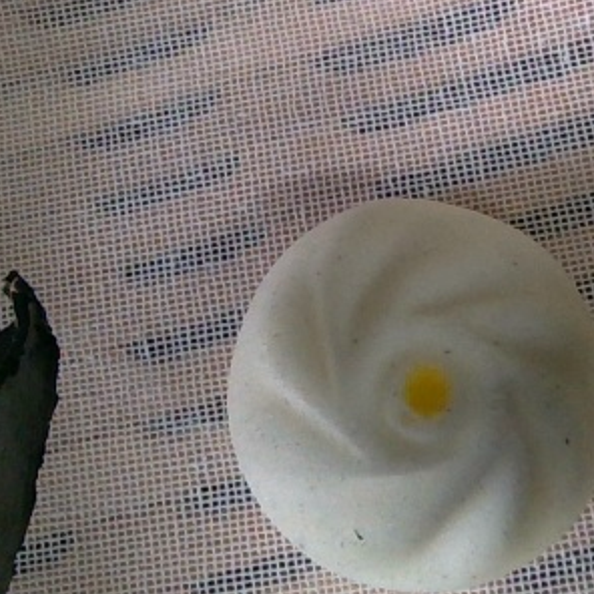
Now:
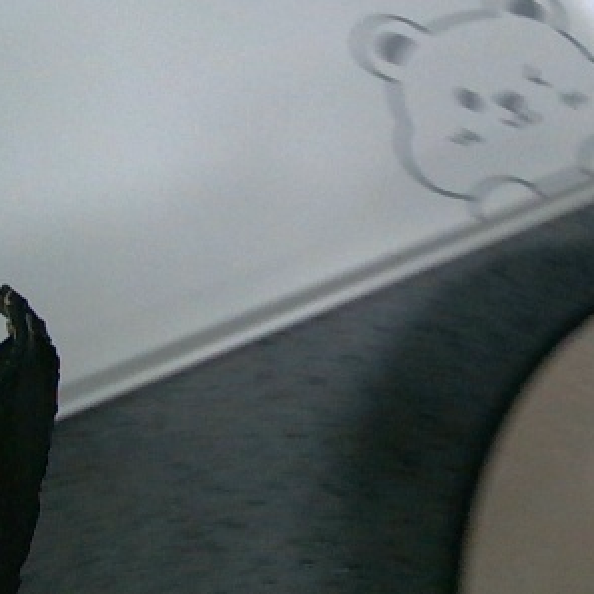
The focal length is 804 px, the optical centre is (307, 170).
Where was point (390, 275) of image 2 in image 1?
out of view
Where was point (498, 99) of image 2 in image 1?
out of view
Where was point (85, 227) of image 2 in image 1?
out of view
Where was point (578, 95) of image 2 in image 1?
out of view
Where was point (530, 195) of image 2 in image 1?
out of view
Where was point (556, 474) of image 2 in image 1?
out of view
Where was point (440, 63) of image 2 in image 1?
out of view
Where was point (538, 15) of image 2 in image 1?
out of view
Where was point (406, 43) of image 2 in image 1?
out of view
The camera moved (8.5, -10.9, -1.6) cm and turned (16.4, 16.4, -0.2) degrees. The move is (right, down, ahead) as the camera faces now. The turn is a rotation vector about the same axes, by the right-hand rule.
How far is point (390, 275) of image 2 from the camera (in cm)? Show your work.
Match in image 1: out of view, so can't triangulate
Estimated depth: about 28.2 cm
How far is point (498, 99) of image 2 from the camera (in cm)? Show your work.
Match in image 1: out of view, so can't triangulate
Estimated depth: about 33.4 cm
